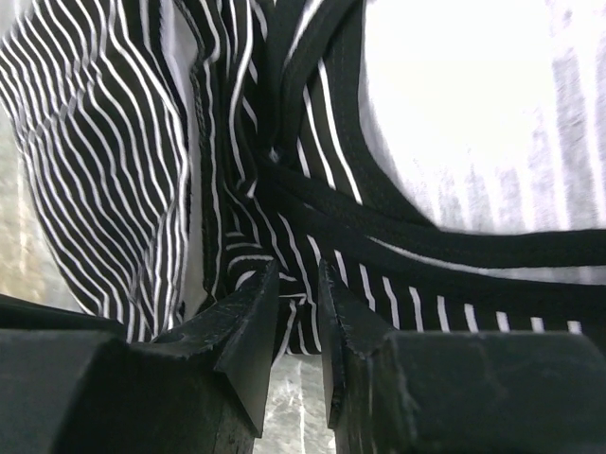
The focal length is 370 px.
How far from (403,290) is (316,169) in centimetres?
5.8

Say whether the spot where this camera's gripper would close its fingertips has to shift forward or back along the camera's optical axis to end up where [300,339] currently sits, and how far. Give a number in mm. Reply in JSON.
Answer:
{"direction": "forward", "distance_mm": 24}

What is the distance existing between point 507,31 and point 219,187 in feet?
0.379

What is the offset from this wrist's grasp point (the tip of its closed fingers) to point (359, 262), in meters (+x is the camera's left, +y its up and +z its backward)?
(-0.024, 0.004, 0.003)

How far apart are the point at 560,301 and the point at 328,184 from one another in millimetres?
88

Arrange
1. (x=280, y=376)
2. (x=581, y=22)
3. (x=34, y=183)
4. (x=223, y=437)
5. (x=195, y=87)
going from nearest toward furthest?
(x=223, y=437)
(x=581, y=22)
(x=195, y=87)
(x=280, y=376)
(x=34, y=183)

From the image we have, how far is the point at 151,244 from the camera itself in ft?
0.625

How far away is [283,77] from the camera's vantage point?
0.145 m

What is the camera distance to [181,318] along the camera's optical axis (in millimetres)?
162

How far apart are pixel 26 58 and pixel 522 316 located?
11.29 inches

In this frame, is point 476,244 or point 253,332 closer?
point 253,332

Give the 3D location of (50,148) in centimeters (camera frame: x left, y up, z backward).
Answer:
(14.8, 4.4, -20.9)

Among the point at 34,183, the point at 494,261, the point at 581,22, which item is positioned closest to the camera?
the point at 581,22

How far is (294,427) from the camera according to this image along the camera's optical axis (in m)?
0.199

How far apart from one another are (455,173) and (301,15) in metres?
0.081

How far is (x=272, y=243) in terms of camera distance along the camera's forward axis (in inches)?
6.57

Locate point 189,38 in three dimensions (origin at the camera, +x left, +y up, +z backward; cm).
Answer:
(4.7, 7.3, -14.4)

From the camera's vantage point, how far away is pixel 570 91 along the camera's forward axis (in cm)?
10.5

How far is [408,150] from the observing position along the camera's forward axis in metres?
0.131

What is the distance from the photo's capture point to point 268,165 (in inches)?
6.04

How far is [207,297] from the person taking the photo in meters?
0.166

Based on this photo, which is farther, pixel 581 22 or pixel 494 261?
pixel 494 261

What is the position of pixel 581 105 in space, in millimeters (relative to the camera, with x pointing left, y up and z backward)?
(-77, 34, -104)

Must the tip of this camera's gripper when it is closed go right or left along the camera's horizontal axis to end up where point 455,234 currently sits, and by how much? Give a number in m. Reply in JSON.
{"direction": "right", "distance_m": 0.055}

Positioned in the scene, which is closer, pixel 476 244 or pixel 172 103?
pixel 476 244

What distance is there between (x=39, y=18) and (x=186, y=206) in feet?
0.503

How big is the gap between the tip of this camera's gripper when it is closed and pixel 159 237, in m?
0.074
